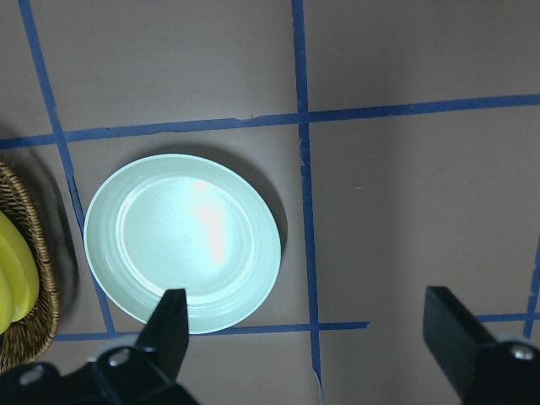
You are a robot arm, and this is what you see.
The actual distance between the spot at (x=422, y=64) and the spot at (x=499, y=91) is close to three inches.
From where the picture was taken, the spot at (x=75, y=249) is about seventeen inches away.
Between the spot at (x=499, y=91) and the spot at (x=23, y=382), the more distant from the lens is the spot at (x=499, y=91).
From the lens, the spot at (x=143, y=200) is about sixteen inches away.
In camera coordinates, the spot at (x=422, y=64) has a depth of fourteen inches.
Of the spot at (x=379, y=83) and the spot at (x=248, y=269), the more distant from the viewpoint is the spot at (x=248, y=269).
